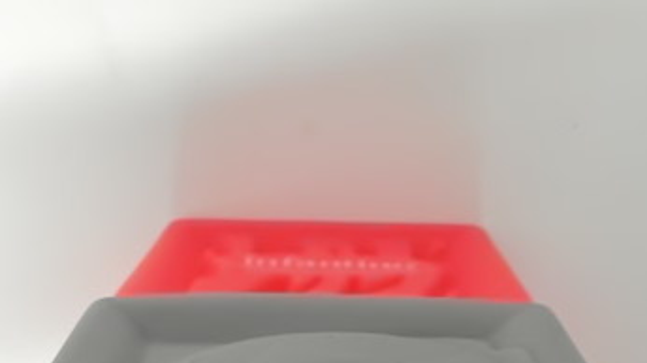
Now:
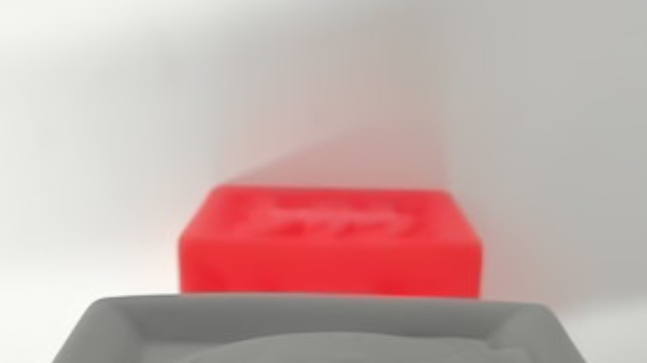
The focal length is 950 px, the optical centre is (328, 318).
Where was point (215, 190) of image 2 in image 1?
[176, 224]
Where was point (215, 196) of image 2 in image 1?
[176, 231]
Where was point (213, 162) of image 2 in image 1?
[171, 188]
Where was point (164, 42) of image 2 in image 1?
[103, 28]
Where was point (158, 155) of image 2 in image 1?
[98, 178]
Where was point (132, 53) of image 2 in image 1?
[60, 43]
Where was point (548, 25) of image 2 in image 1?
[619, 4]
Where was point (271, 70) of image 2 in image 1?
[247, 65]
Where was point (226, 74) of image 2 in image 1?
[187, 71]
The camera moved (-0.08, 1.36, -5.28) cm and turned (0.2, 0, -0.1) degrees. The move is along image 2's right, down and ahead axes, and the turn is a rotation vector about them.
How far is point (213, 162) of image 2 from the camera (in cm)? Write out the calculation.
Match in image 1: (171, 188)
Lens distortion: small
Corrected for the turn = (171, 188) rotated by (-0.2, 0, 0.1) degrees = (171, 191)
Parallax in x = 171 - 213 = -42 px
Pixels from centre = 171 - 328 = -157 px
Depth = (focal length · move right - pixels from centre · move ahead) / parallax = (950 · (-0.08) - (-157) · (-5.28)) / (-42) = (-76 - 828.96) / (-42) = -904.96 / (-42) = 21.5 cm
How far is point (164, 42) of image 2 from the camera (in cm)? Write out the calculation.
Match in image 1: (103, 28)
Lens distortion: small
Corrected for the turn = (103, 28) rotated by (-0.2, 0, 0.1) degrees = (104, 31)
Parallax in x = 104 - 164 = -60 px
Pixels from centre = 104 - 328 = -224 px
Depth = (focal length · move right - pixels from centre · move ahead) / parallax = (950 · (-0.08) - (-224) · (-5.28)) / (-60) = (-76 - 1182.72) / (-60) = -1258.72 / (-60) = 21.0 cm
